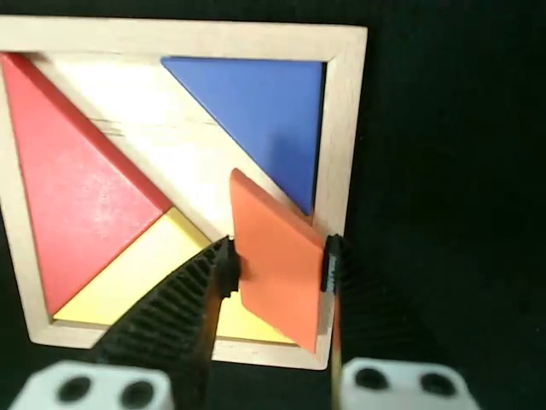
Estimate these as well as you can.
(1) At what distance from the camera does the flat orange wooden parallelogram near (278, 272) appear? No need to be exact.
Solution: About 12 cm
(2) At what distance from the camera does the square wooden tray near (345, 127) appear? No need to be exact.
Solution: About 12 cm
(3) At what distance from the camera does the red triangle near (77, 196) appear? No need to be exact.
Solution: About 14 cm
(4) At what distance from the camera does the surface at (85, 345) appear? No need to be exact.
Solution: About 16 cm
